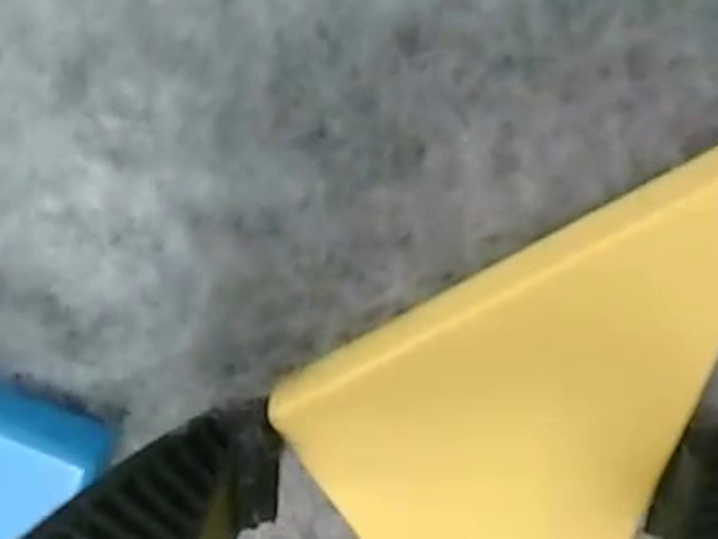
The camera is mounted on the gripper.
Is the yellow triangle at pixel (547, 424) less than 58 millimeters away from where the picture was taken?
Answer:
no
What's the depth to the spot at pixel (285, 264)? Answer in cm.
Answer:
~10.7 centimeters
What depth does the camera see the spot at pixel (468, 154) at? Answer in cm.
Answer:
~10.2 centimeters
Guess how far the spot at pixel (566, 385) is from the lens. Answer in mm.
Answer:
~105 millimeters
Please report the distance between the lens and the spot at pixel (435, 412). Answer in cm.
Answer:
~10.7 centimeters
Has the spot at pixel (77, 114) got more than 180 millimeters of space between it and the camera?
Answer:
no
